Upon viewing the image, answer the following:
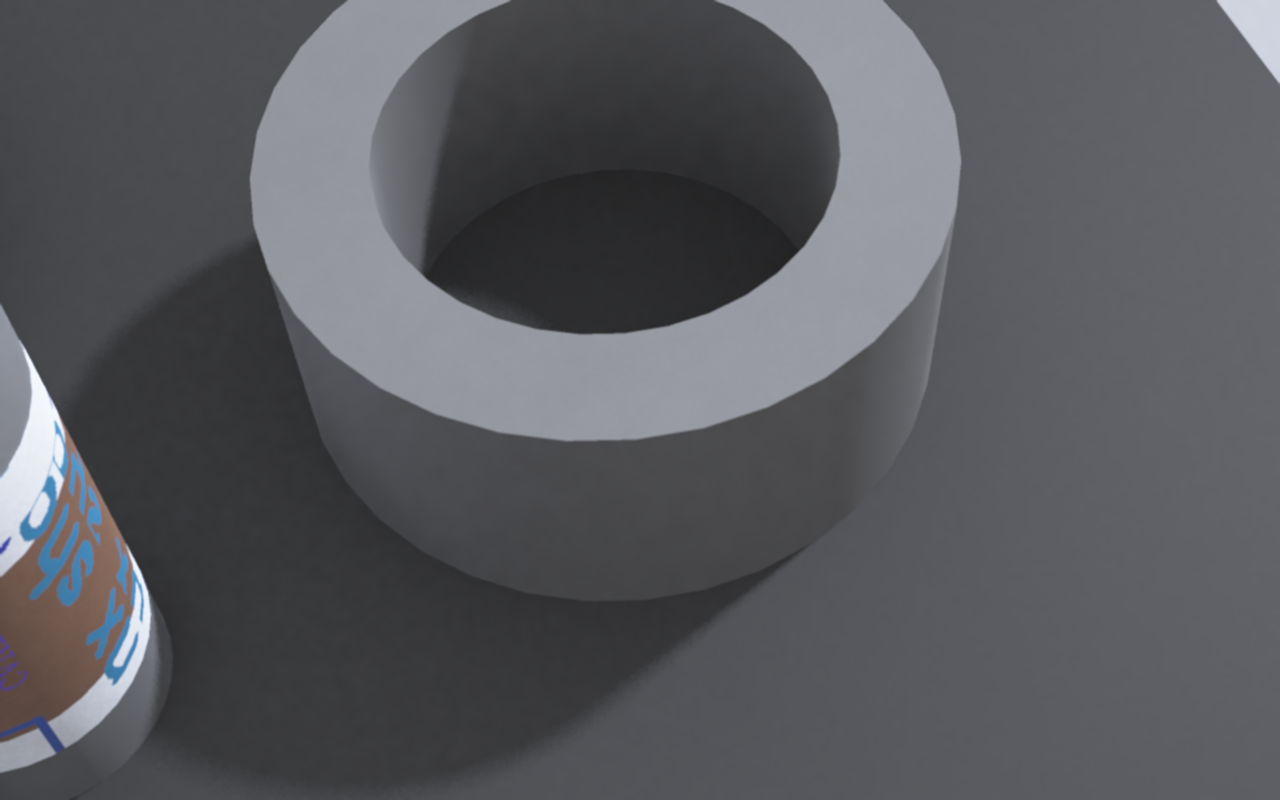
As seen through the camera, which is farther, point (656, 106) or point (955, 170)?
point (656, 106)

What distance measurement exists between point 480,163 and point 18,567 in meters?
0.131

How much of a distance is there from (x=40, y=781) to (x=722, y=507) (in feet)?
0.367

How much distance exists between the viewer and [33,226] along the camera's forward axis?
1.163ft

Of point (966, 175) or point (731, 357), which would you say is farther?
point (966, 175)

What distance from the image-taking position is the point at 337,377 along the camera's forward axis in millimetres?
281

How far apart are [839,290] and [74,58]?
187 millimetres

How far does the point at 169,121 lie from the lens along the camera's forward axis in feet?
1.211

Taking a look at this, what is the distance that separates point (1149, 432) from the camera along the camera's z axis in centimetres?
31.9

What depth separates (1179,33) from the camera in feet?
1.227

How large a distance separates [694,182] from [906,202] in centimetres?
7.5

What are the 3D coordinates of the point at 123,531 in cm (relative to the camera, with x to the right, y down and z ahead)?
(-8.8, 2.2, 31.5)

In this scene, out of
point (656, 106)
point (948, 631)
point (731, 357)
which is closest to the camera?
point (731, 357)

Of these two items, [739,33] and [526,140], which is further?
[526,140]

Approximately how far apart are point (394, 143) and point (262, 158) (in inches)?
0.98

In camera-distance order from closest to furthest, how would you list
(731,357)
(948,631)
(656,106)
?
(731,357)
(948,631)
(656,106)

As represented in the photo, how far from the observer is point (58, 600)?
25.4 cm

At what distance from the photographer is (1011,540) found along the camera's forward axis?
1.010 feet

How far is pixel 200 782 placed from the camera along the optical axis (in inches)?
11.34

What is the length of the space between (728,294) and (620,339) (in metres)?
0.069

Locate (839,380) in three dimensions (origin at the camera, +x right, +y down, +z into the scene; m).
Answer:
(0.030, -0.003, 0.274)

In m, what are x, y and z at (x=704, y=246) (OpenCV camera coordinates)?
(0.012, -0.029, 0.346)

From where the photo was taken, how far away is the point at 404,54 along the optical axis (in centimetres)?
31.0
